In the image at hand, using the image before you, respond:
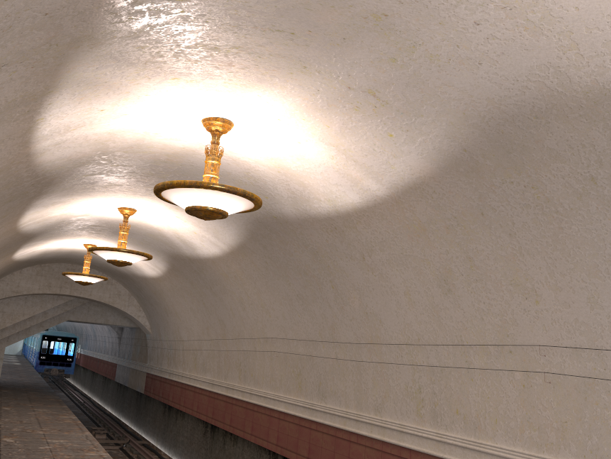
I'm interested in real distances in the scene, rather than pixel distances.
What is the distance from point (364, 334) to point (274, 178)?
2.40m

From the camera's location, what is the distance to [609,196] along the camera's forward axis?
432 centimetres

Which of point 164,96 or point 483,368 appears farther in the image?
point 483,368

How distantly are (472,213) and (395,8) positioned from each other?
2.24 meters

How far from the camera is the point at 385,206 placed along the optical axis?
636cm

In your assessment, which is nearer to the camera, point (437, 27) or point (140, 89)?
point (437, 27)

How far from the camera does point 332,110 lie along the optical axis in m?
5.32

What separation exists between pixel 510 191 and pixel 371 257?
250 centimetres

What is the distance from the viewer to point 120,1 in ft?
11.3

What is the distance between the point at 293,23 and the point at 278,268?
572cm

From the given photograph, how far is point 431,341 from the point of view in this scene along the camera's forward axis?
6.84 meters

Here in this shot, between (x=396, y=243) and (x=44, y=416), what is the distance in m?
11.5

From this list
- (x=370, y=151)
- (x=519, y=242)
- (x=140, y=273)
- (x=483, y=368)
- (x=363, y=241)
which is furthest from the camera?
(x=140, y=273)

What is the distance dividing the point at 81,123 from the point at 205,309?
28.8 ft

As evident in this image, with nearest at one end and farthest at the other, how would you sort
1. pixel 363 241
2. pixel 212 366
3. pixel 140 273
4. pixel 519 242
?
pixel 519 242, pixel 363 241, pixel 212 366, pixel 140 273

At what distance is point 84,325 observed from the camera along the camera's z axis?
113 feet

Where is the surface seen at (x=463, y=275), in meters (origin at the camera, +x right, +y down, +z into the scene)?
(1.53, 0.44, 6.04)

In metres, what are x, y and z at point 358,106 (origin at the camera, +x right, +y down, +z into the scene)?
(0.43, -1.00, 5.13)

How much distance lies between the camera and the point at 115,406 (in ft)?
81.2

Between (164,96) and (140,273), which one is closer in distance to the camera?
(164,96)

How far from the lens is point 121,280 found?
18751mm

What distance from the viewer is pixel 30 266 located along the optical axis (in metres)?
18.3

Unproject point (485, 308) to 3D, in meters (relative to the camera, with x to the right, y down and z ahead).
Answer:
(1.72, 0.76, 5.95)
